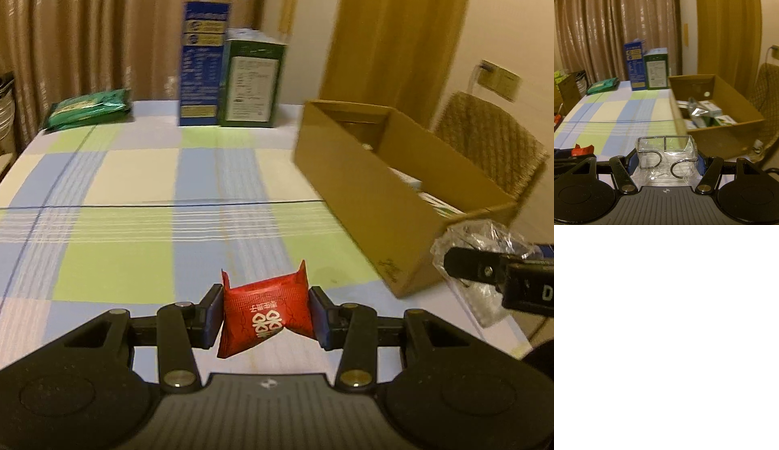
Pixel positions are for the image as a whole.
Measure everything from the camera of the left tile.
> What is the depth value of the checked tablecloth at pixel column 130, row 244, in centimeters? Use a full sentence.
The camera sees the checked tablecloth at pixel column 130, row 244 at a depth of 33.6 cm.
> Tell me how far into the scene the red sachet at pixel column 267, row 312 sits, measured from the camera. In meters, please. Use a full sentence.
From the lens, the red sachet at pixel column 267, row 312 is about 0.131 m away.
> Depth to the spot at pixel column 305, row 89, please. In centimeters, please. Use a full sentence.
In camera coordinates, the spot at pixel column 305, row 89 has a depth of 88.1 cm.
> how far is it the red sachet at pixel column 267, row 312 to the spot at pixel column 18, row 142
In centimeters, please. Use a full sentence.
In the real scene, the red sachet at pixel column 267, row 312 and the spot at pixel column 18, row 142 are separated by 179.1 cm, point to point.
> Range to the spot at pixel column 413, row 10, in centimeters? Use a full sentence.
The estimated depth of the spot at pixel column 413, row 10 from the camera is 66.6 cm.
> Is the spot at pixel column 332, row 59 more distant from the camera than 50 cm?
yes
